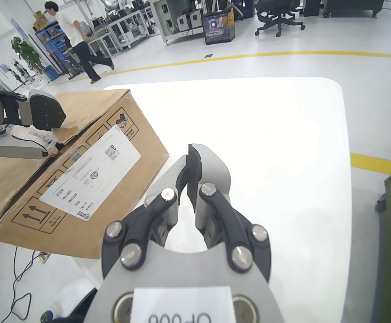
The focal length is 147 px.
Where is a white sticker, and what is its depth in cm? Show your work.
Position in the image: (91, 179)
Edge pixels: (76, 160), (110, 194)
Size in pixels = sqrt((110 - 76)^2 + (194 - 160)^2) = 48 px
True size ≈ 7.1 cm
Distance from the camera = focal length * true size / size in pixels = 147 * 7.1 / 48 = 21.7 cm
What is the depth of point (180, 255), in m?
0.060
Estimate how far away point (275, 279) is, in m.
0.165
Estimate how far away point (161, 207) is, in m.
0.079
